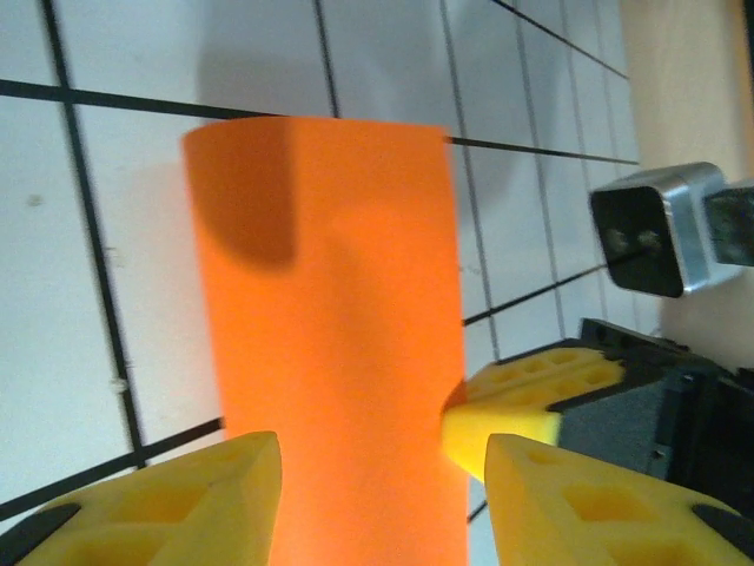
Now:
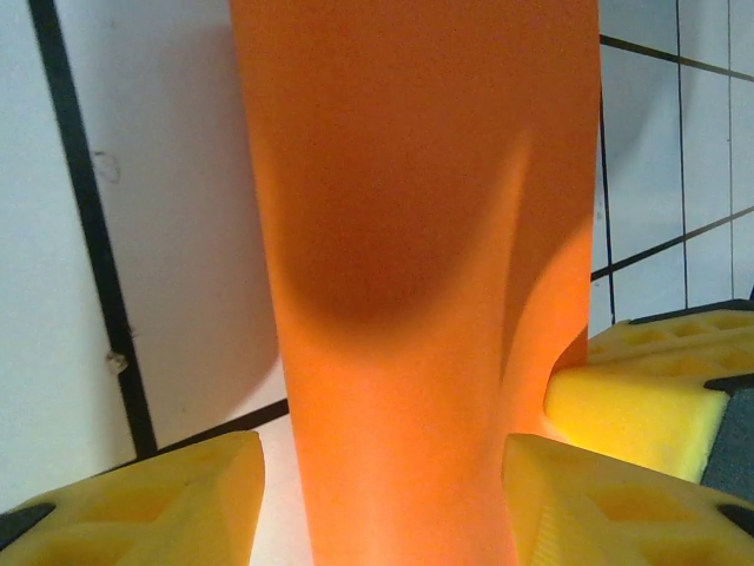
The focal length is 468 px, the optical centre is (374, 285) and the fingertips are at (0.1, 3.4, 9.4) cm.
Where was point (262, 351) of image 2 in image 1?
[215, 377]
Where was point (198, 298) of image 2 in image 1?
[173, 341]
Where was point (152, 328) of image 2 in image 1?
[143, 361]
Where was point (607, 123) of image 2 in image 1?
[478, 191]
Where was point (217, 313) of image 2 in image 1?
[185, 350]
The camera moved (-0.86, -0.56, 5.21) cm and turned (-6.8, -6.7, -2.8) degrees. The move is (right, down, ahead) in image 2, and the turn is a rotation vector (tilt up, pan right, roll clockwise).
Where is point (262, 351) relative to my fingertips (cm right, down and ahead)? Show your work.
Match in image 1: (215, 377)
Lens distortion: small
Without the rotation = (215, 377) rotated by (6.8, 6.7, 2.8) degrees = (273, 312)
Disparity in y = 312 - 351 = -39 px
Pixels from centre = 312 - 285 = 27 px
Depth = (focal length · move down - pixels from centre · move ahead) / disparity = (468 · (-0.56) - 27 · 5.21) / (-39) = (-262.08 - 140.67) / (-39) = -402.75 / (-39) = 10.3 cm
Right of the camera = (x - centre x) · depth / focal length = (262 - 374) · 10.3 / 468 = -2.5 cm
Down from the camera = (y - centre y) · depth / focal length = (351 - 285) · 10.3 / 468 = 1.5 cm
From the fingertips = (right, down, depth) - fingertips = (-2.5, 1.5, 10.3) - (0.1, 3.4, 9.4) = (-2.6, -1.9, 0.9) cm
Between the fingers? no
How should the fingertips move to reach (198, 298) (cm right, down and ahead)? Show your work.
Match in image 1: (173, 341)
Lens distortion: small
Without the rotation = (173, 341) rotated by (6.8, 6.7, 2.8) degrees = (235, 276)
Disparity in x = 235 - 198 = 37 px
Pixels from centre = 235 - 374 = -139 px
Depth = (focal length · move right - pixels from centre · move ahead) / disparity = (468 · (-0.86) - (-139) · 5.21) / 37 = (-402.48 - (-724.19)) / 37 = 321.71 / 37 = 8.7 cm
Right of the camera = (x - centre x) · depth / focal length = (198 - 374) · 8.7 / 468 = -3.3 cm
Down from the camera = (y - centre y) · depth / focal length = (298 - 285) · 8.7 / 468 = 0.2 cm
From the fingertips = (right, down, depth) - fingertips = (-3.3, 0.2, 8.7) - (0.1, 3.4, 9.4) = (-3.4, -3.2, -0.7) cm
Between the fingers? no
